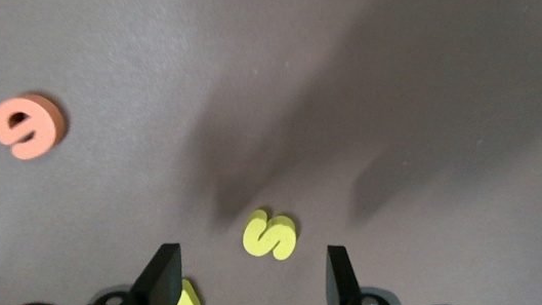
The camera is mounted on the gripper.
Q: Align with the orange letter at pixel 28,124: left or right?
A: Left, as far as I can tell.
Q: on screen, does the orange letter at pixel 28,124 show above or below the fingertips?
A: The orange letter at pixel 28,124 appears above the fingertips in the picture.
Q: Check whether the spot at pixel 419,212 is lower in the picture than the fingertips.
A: No.
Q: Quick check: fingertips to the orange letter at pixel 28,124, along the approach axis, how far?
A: 8 millimetres or so.
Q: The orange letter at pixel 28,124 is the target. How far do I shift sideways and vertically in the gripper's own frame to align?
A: It's 95 millimetres left and 58 millimetres up in the gripper's frame.
